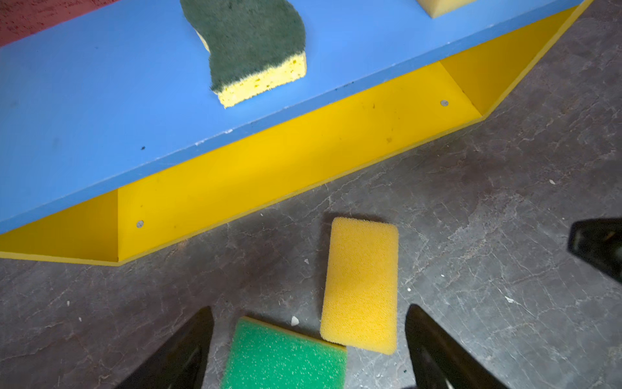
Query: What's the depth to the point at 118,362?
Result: approx. 9.6 in
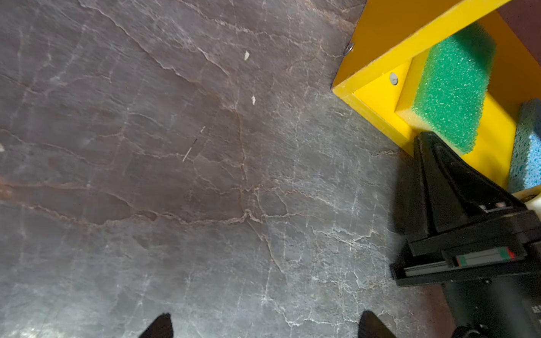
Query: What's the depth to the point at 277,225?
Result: approx. 6.9 in
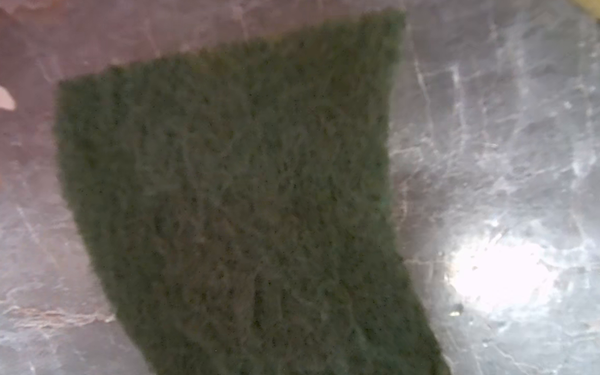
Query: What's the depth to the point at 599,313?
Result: approx. 3.5 in
